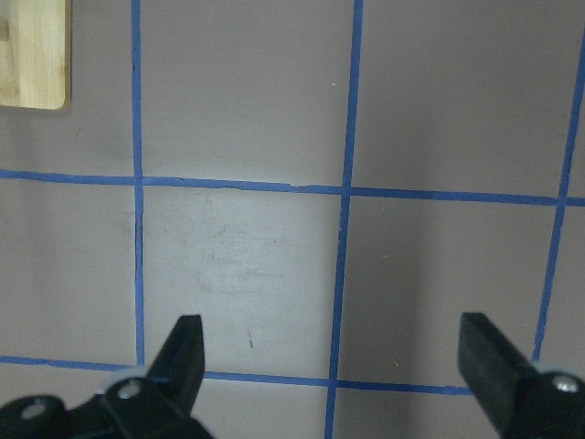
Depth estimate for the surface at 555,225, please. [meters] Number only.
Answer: 0.478
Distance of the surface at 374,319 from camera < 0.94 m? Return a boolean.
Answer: True
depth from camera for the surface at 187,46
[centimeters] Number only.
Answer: 46.1
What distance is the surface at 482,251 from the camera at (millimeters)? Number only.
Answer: 487
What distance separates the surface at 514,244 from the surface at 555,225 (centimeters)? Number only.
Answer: 4.9
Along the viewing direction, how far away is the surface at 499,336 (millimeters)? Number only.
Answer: 124
